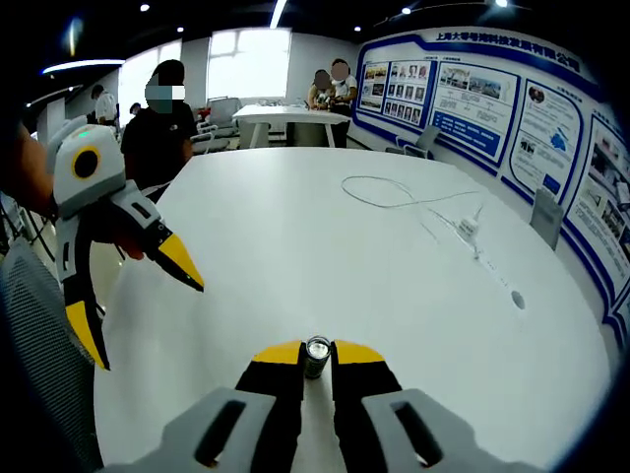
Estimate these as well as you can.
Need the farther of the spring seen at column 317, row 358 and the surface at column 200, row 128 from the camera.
The surface at column 200, row 128
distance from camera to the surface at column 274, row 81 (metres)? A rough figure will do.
About 3.18 metres
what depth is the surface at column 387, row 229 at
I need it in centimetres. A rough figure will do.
About 32 centimetres
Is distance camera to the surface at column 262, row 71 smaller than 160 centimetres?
Nope
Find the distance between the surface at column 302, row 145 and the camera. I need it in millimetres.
About 2653 millimetres
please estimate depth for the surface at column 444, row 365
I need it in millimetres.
About 153 millimetres
